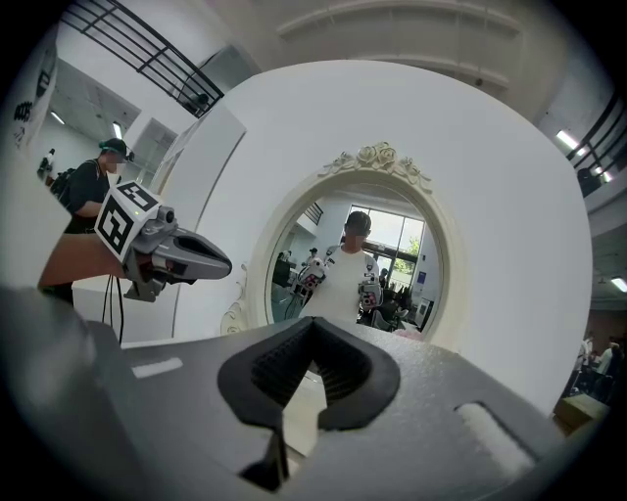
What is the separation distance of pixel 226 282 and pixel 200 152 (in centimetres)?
70.6

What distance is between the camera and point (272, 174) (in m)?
0.505

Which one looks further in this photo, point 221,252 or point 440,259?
point 440,259

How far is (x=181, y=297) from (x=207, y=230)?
429 millimetres

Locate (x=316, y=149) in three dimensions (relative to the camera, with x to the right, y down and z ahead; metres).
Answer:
(0.011, -0.330, 0.441)

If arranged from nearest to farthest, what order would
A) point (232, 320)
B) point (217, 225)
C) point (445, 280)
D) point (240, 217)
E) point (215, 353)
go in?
point (215, 353) < point (445, 280) < point (232, 320) < point (240, 217) < point (217, 225)

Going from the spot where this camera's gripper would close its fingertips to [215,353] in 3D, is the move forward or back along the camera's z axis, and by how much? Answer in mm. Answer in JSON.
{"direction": "back", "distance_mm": 61}

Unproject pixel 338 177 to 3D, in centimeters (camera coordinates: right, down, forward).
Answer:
(6.9, -19.5, 38.5)

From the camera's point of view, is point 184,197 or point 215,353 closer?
point 215,353

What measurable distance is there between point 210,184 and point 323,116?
692 millimetres

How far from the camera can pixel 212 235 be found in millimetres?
610

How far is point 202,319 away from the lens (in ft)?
1.707

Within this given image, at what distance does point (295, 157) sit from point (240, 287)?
1.586 ft

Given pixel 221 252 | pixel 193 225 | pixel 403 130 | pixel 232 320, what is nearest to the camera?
pixel 221 252

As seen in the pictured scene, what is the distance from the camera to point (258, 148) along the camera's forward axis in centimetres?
61.3

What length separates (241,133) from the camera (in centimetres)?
74.4

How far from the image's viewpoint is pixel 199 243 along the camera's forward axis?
204 mm

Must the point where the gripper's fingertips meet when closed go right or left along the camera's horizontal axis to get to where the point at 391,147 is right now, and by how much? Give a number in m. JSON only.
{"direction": "right", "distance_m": 0.211}

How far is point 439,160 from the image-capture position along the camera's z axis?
0.894 feet

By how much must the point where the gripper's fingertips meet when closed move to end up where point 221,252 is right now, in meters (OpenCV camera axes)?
(-0.136, -0.045, 0.102)

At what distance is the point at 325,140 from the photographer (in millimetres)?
435

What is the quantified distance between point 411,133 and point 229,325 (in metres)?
0.818

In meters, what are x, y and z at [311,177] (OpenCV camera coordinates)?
(-0.007, -0.205, 0.407)

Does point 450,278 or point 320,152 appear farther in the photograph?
point 320,152

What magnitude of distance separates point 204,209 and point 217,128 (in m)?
0.477

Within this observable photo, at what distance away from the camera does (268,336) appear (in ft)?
0.227

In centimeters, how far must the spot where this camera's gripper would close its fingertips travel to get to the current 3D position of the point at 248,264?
39.0
